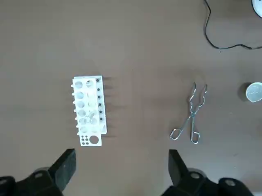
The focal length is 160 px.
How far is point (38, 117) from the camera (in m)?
0.61
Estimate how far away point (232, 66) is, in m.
0.54
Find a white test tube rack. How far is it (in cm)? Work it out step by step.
Position in the image: (89, 110)
Endpoints: (86, 76), (92, 146)
Span in the image = √((92 - 86)² + (146 - 76)²) = 70 px
Real span ≈ 22.7 cm
Distance from the camera = focal length · real span / span in the image = 160 · 22.7 / 70 = 51.9 cm
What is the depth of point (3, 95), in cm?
59.1
